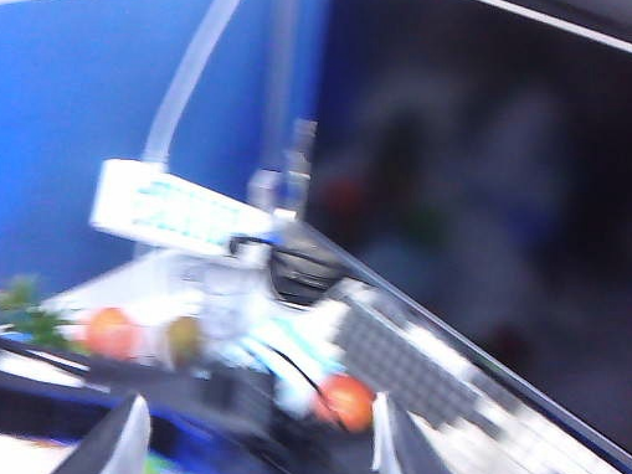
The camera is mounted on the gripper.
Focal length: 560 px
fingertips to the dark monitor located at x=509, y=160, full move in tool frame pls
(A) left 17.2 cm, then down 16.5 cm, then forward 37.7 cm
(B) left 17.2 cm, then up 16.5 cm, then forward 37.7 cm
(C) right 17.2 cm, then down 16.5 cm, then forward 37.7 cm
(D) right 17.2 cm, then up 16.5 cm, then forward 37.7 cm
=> (C)
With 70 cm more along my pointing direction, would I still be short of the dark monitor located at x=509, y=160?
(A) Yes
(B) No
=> (B)
